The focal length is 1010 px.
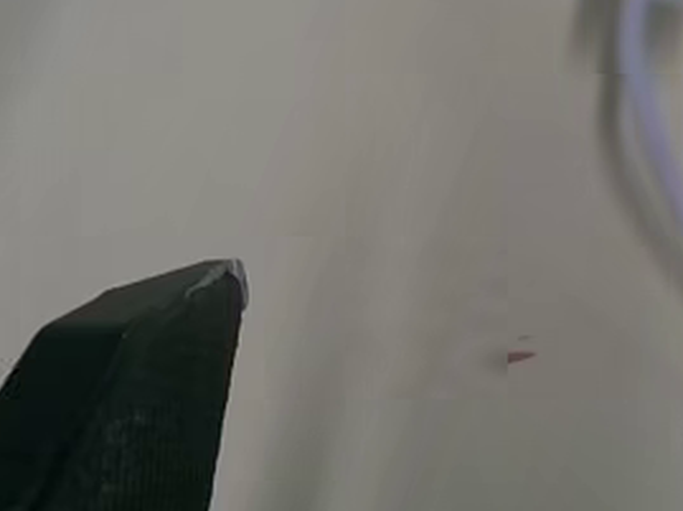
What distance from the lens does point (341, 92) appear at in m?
0.239

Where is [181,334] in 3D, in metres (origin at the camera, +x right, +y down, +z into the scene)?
(-0.013, 0.007, 0.088)

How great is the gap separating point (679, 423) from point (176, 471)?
116 millimetres

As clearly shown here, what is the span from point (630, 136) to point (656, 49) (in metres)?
0.028

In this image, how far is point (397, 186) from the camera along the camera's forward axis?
220 mm

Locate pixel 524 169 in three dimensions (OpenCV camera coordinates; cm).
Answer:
(4.0, -1.9, 21.5)

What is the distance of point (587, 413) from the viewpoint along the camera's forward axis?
181mm

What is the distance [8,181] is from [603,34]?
5.62 inches

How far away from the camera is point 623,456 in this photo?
174mm

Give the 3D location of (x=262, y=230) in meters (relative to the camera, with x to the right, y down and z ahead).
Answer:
(-0.016, -0.006, 0.222)

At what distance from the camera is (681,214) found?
20.0cm

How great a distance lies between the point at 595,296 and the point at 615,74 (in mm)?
58

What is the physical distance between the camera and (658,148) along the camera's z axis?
0.206 meters

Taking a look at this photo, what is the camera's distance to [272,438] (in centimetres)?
19.5

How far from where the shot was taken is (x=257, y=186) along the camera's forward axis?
9.00 inches

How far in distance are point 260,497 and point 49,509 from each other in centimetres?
12.5

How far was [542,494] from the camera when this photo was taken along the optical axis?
175 millimetres
